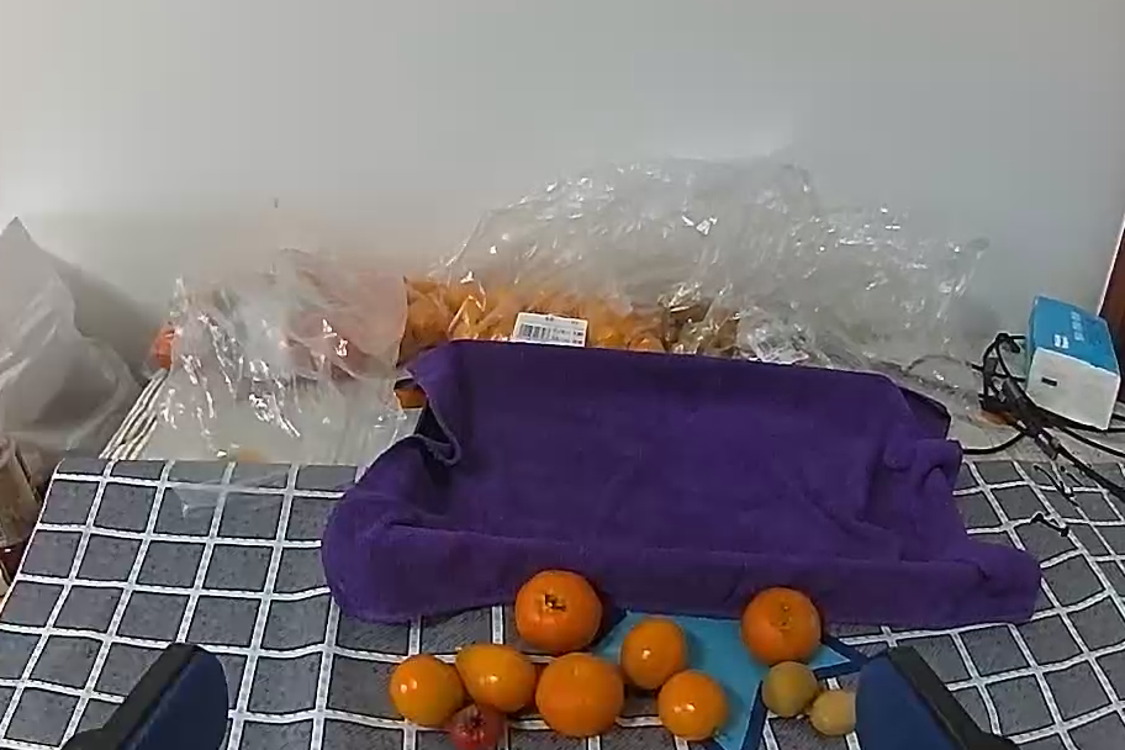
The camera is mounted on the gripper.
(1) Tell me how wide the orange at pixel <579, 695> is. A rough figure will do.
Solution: To fit around the orange at pixel <579, 695>, the fingers should spread 4 cm.
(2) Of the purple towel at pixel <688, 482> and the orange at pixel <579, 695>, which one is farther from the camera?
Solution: As for the orange at pixel <579, 695> and the purple towel at pixel <688, 482>, the farther away is the purple towel.
